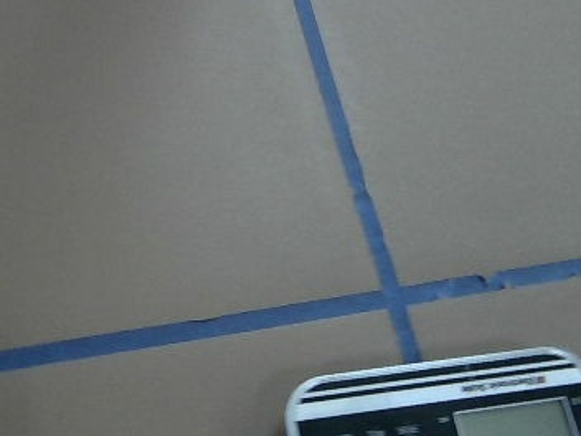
Between the point at (217, 17) and the point at (400, 433), which is nearer the lens? Answer in a sentence. Between the point at (400, 433) and the point at (217, 17), the one that comes first in depth is the point at (400, 433).
Which is the far one, the point at (200, 56) or the point at (329, 410)? Answer in a sentence. Checking the point at (200, 56) against the point at (329, 410), the farther from the camera turns out to be the point at (200, 56).
What's the straight distance from the point at (134, 337) over to the point at (382, 227)? [m] Answer in a sentence. The 3D distance between the point at (134, 337) and the point at (382, 227) comes to 0.140 meters.
So how much further back is the point at (377, 14) than the point at (134, 337), then? [m] Answer in a sentence. Depth-wise, the point at (377, 14) exceeds the point at (134, 337) by 0.099 meters.
Find the real distance, not the image one, between the point at (329, 410) and the point at (377, 14). [m] Answer in a sentence. In the real scene, the point at (329, 410) and the point at (377, 14) are separated by 0.236 meters, point to point.
